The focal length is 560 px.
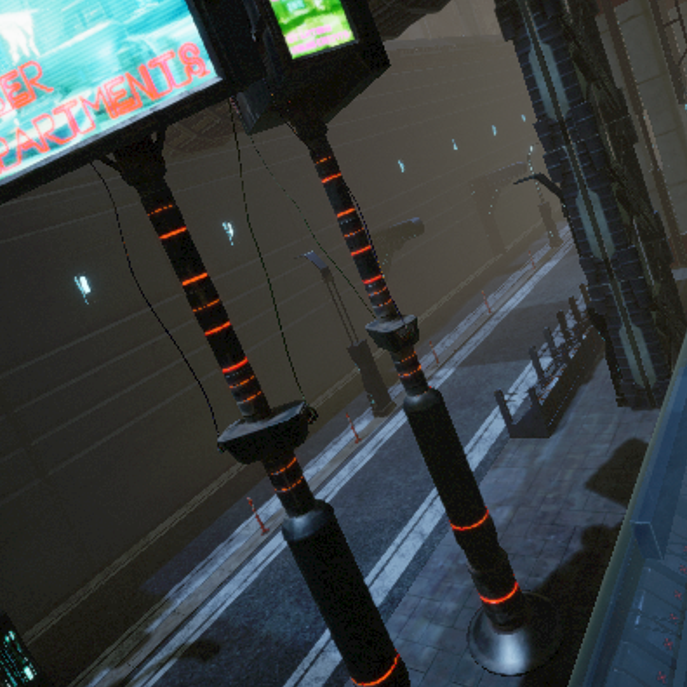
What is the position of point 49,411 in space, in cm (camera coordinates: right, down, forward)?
(-776, 172, 1537)

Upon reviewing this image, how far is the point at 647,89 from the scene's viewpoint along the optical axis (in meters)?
17.3

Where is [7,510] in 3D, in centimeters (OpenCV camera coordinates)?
(-822, 402, 1453)

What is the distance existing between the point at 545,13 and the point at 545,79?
1171 mm

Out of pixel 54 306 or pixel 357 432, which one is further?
pixel 357 432

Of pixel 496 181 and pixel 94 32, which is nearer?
pixel 94 32

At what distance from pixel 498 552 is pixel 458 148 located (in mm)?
29453

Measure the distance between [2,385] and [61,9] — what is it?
42.2 feet

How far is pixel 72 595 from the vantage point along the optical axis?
15424 millimetres

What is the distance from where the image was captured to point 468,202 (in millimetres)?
32541

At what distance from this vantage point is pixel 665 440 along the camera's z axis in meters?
3.78

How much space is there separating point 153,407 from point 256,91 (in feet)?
42.7

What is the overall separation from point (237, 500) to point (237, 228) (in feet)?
31.6

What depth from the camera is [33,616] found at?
49.0ft

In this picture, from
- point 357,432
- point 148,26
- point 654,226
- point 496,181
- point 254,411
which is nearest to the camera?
point 148,26

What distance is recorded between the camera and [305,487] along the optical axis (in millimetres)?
5788

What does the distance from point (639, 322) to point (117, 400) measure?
13919 mm

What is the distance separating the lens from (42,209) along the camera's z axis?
15681mm

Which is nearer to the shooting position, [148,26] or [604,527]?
[148,26]

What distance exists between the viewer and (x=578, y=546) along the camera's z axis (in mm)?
9436

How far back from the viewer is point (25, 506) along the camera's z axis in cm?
1480

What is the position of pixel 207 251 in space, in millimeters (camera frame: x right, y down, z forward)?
(-4725, -3316, 19573)

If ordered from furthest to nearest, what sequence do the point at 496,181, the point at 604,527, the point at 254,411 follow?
the point at 496,181 > the point at 604,527 > the point at 254,411
